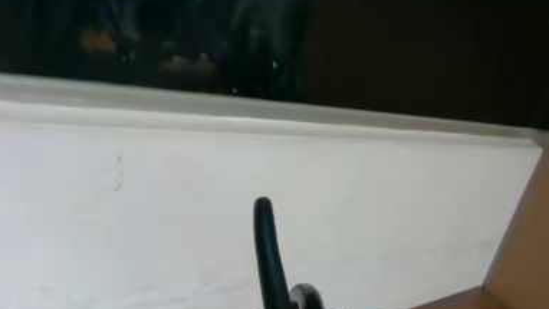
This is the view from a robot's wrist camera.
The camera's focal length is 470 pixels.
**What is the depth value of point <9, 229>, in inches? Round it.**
16 inches.

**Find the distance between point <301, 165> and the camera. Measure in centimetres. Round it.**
57 centimetres.

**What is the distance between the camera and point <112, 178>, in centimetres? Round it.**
44 centimetres.

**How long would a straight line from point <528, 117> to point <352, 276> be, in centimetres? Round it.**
55 centimetres.

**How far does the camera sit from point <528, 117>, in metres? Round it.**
0.97 metres.

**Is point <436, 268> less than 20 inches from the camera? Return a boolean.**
False

